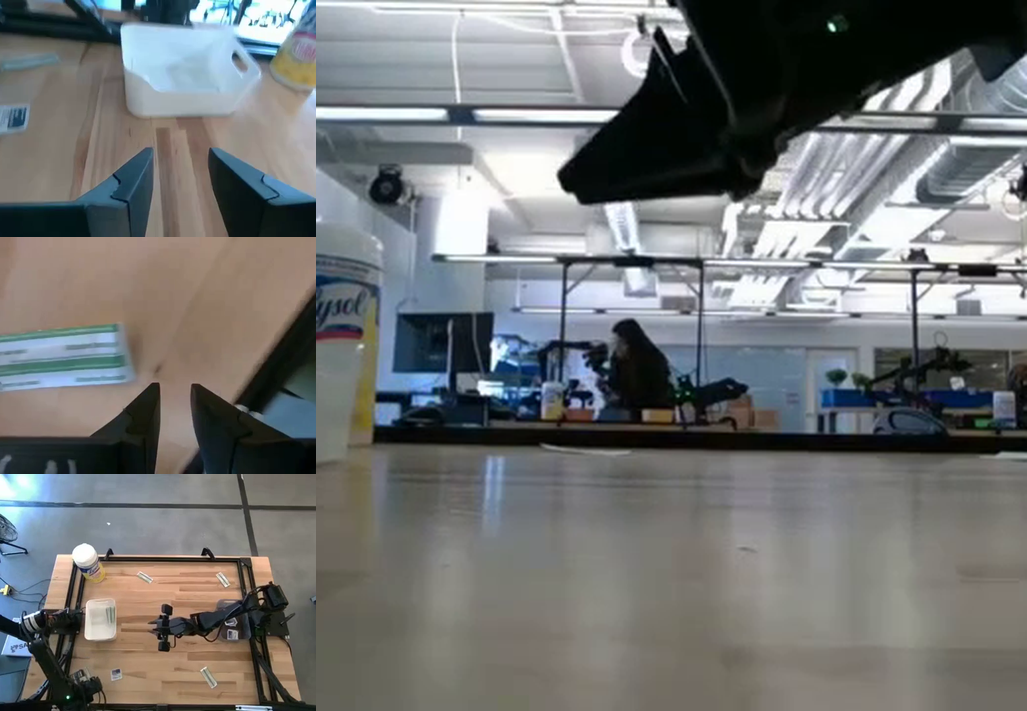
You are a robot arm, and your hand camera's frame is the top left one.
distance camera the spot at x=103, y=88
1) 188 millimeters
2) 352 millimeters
2
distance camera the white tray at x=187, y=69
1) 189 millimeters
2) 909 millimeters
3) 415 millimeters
3
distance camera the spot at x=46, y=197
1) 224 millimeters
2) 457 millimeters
1
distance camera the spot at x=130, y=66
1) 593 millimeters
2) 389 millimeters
2
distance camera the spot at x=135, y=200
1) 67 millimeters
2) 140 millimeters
1
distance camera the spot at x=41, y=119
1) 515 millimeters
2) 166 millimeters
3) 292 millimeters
3
